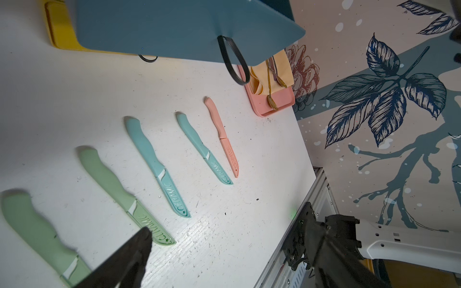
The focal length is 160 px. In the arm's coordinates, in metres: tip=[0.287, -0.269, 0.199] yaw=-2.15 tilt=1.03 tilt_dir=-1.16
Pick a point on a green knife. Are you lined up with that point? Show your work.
Green knife: pixel (98, 171)
Where the gripper would land, going straight down: (141, 213)
Offset right in the picture: about -0.058 m
Offset up in the picture: about 0.048 m
Picture right, in the arm's axes = (cos(yaw), sin(yaw)) = (cos(-2.15), sin(-2.15)) = (-0.547, -0.837)
Picture up, in the arm's axes = (-sin(yaw), cos(yaw)) = (0.837, -0.547)
Move = offset right * picture right + offset up * picture up = -0.058 * (-0.547, -0.837) + 0.048 * (0.837, -0.547) = (0.072, 0.022) m
New position = tip + move = (0.287, -0.269) + (0.072, 0.022) = (0.359, -0.247) m
Distance to move = sqrt(0.072^2 + 0.022^2) = 0.075 m
Lined up (within 0.02 m)? 0.075 >= 0.02, so no
